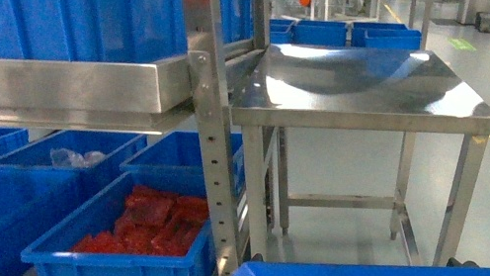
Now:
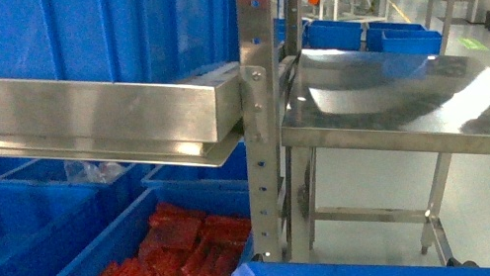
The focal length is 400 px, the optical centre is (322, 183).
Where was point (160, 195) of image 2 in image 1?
[136, 178]
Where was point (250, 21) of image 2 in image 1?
[193, 12]
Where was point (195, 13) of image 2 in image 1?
[152, 7]
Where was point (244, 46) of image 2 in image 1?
[190, 34]
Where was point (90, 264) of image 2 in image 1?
[66, 234]
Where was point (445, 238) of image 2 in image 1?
[408, 223]
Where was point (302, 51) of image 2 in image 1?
[273, 46]
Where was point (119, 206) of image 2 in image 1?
[99, 189]
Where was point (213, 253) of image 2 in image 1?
[183, 229]
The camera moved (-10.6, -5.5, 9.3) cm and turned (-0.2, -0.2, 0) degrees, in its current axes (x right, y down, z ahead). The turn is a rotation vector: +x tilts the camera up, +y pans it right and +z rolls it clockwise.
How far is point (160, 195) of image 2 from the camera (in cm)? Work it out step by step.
In image 1: (136, 178)
Lens distortion: small
With the camera's turn undone = (136, 178) rotated by (0.2, 0.2, 0) degrees = (138, 177)
Shift in x = 138 − 160 = -22 px
Pixels from centre = 138 − 322 = -184 px
Depth = (focal length × move right − pixels from centre × move ahead) / shift = (400 × (-10.6) − (-184) × 9.3) / (-22) = (-4240 − (-1711.2)) / (-22) = -2528.8 / (-22) = 114.9 cm
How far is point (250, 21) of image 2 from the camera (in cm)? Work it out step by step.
In image 1: (193, 12)
Lens distortion: small
With the camera's turn undone = (193, 12) rotated by (0.2, 0.2, 0) degrees = (194, 11)
Shift in x = 194 − 250 = -56 px
Pixels from centre = 194 − 322 = -128 px
Depth = (focal length × move right − pixels from centre × move ahead) / shift = (400 × (-10.6) − (-128) × 9.3) / (-56) = (-4240 − (-1190.4)) / (-56) = -3049.6 / (-56) = 54.5 cm
